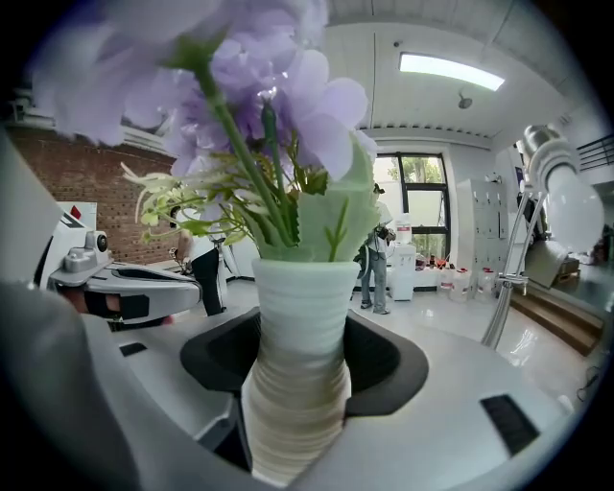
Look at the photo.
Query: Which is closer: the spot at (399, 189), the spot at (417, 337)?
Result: The spot at (417, 337)
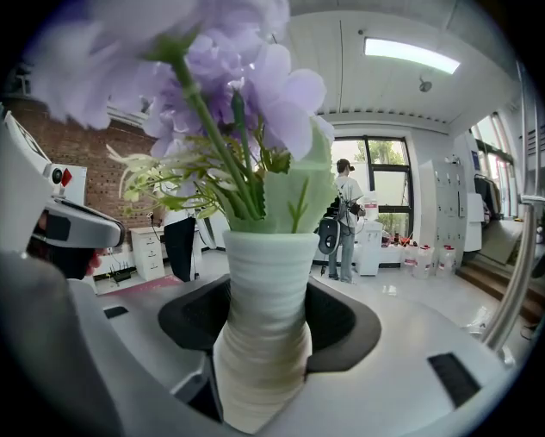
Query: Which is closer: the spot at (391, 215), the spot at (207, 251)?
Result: The spot at (391, 215)
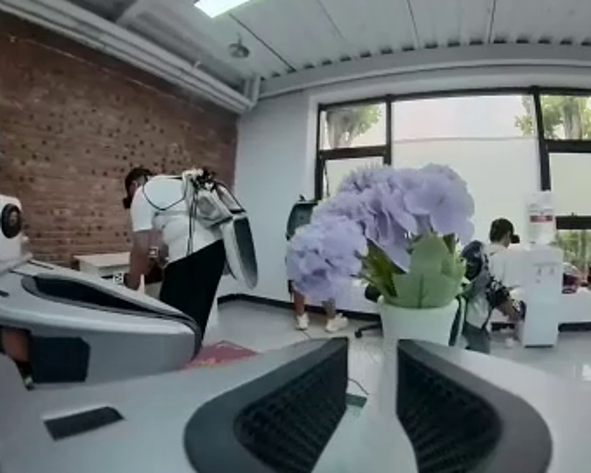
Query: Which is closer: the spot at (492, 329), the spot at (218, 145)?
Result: The spot at (492, 329)
